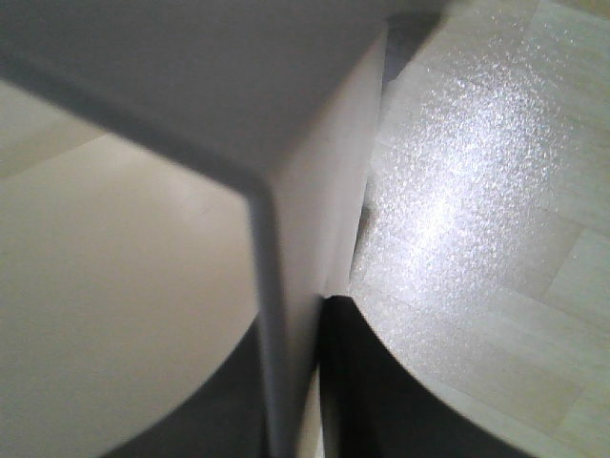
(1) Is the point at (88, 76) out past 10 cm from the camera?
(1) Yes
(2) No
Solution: 2
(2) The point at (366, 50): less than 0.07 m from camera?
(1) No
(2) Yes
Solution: 1
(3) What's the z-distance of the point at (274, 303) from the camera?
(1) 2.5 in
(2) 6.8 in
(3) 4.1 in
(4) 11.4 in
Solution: 3
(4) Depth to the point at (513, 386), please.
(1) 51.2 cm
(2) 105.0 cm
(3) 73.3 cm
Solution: 3
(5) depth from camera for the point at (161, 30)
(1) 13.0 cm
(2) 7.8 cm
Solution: 2
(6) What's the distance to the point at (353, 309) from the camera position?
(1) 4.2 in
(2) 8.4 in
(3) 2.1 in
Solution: 1
